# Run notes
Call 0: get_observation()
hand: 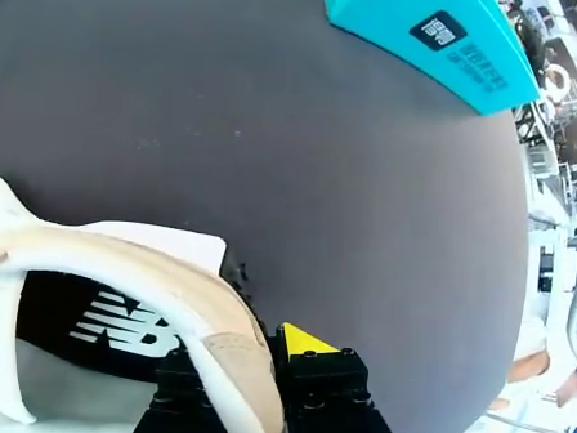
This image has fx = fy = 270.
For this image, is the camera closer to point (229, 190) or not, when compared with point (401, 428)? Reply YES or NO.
YES.
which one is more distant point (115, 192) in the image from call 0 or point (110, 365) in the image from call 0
Point (115, 192) in the image from call 0.
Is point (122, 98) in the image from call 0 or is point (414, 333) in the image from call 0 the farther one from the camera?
Point (414, 333) in the image from call 0.
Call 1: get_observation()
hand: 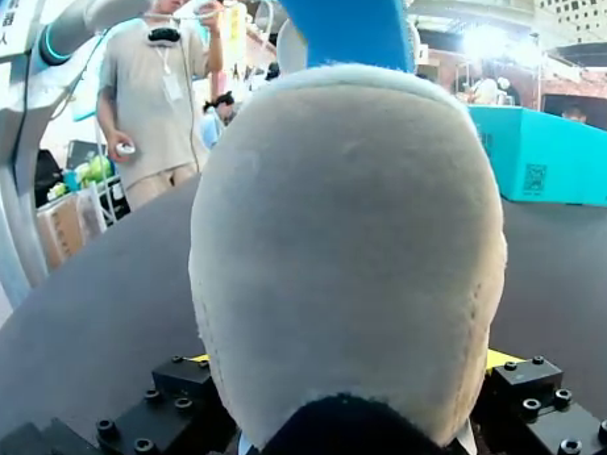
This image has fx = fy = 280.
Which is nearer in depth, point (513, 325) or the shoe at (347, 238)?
The shoe at (347, 238).
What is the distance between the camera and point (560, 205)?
About 28.7 cm.
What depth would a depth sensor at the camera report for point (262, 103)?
About 5.2 cm.
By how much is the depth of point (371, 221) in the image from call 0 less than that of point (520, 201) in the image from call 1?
8.0 cm.
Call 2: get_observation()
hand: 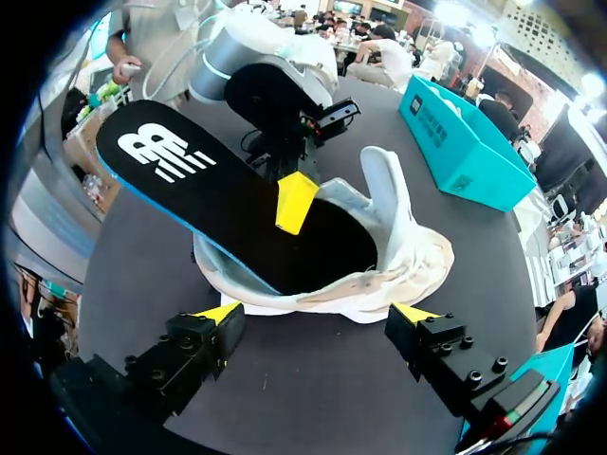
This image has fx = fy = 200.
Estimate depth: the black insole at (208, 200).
About 9.5 cm.
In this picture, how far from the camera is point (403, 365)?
About 18.8 cm.
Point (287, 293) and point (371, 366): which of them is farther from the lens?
Point (371, 366).
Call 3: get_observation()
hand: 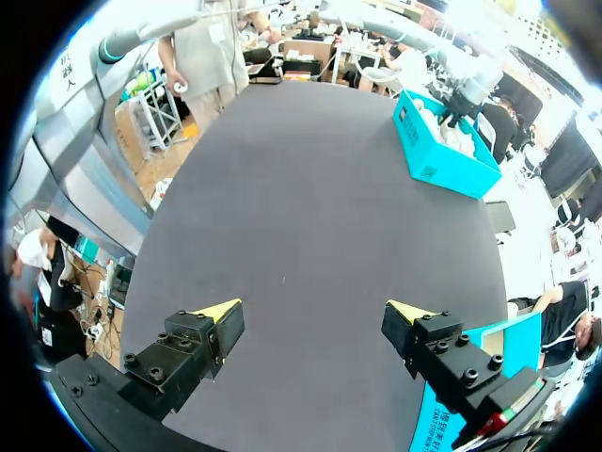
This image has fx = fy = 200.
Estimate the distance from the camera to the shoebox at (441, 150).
About 38.5 cm.
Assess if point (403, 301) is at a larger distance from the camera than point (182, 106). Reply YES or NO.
NO.
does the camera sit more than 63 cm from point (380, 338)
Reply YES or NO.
NO.
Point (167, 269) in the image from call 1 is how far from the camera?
About 24.1 cm.
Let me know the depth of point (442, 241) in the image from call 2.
About 20.4 cm.
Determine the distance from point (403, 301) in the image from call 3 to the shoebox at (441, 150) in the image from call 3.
About 36.6 cm.
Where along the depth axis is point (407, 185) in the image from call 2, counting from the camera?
About 33.3 cm.
